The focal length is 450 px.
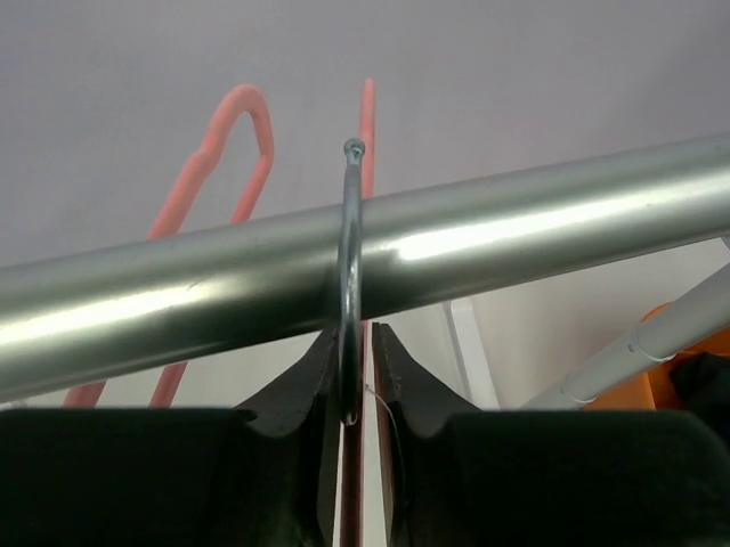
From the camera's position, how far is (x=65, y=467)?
31 millimetres

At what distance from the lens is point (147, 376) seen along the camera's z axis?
54.3 centimetres

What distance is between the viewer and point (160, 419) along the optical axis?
0.110 feet

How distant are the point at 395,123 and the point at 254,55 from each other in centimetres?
15.4

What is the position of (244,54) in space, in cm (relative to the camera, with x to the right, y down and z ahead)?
(-9.5, -17.3, 34.1)

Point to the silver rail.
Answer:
(513,218)

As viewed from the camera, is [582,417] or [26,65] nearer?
[582,417]

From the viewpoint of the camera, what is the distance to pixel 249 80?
362 millimetres

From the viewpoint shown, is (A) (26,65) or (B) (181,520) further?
(A) (26,65)

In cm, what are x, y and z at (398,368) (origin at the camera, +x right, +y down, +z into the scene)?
(0.7, 2.1, 10.1)

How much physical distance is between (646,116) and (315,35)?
42.7 centimetres

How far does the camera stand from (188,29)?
314mm

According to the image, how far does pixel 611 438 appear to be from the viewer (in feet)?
0.11

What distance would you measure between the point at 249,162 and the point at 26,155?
7.22 inches

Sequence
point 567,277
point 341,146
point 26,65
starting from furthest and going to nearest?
point 567,277, point 341,146, point 26,65

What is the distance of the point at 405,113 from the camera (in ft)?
1.43

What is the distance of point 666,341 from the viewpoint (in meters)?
0.20

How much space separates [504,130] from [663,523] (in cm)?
51.8
